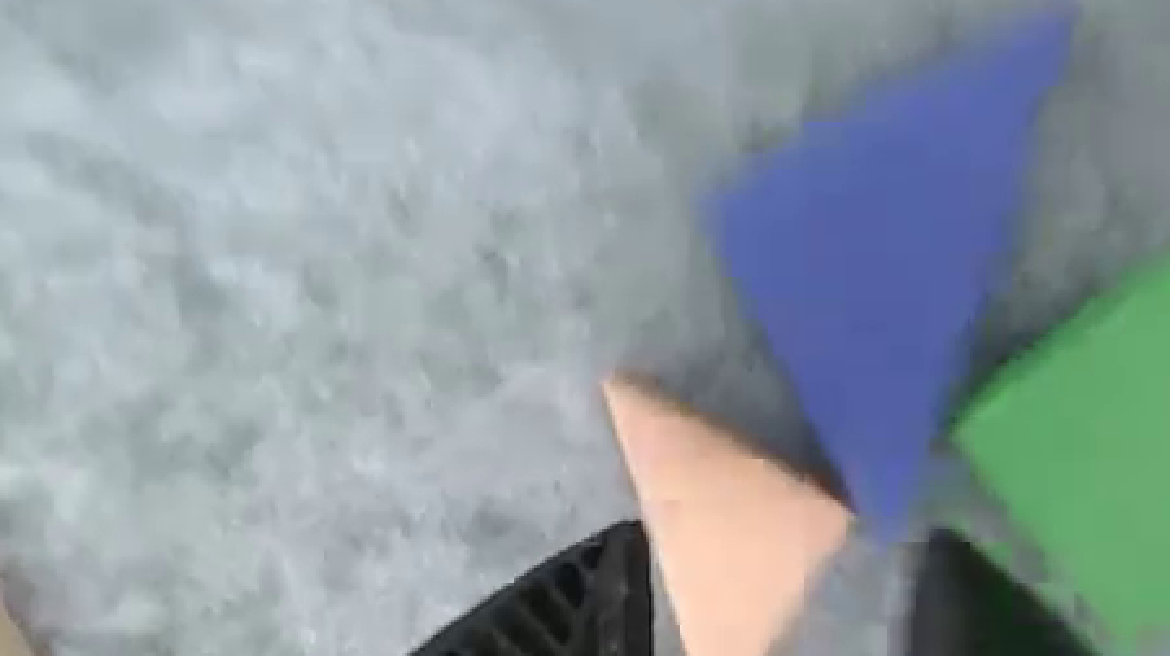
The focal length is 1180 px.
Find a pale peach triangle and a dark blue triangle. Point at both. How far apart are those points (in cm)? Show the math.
Pale peach triangle: pixel (727, 535), depth: about 14.9 cm
Dark blue triangle: pixel (893, 270), depth: about 14.1 cm
Difference in the image plane: about 3.8 cm
Depth difference = 14.9 - 14.1 = 0.8 cm
Straight-line distance = sqrt(difference in the image plane^2 + depth difference^2) = sqrt(3.8^2 + 0.8^2) = 3.9 cm
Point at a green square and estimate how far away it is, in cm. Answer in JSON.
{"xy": [1155, 442], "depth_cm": 13.9}
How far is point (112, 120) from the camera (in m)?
0.15
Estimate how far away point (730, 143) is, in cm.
14.4
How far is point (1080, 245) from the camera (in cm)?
14.4
